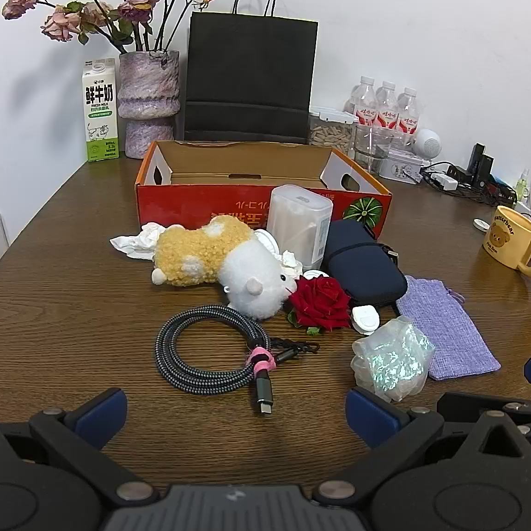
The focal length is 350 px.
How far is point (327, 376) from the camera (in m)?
0.27
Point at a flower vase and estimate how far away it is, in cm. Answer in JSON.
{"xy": [148, 90], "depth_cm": 57.0}
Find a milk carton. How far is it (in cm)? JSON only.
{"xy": [100, 86], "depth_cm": 57.6}
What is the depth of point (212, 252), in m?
0.32
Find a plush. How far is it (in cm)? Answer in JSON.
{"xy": [222, 251], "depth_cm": 32.0}
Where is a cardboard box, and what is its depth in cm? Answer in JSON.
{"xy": [222, 191], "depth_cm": 38.8}
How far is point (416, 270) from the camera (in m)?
0.41
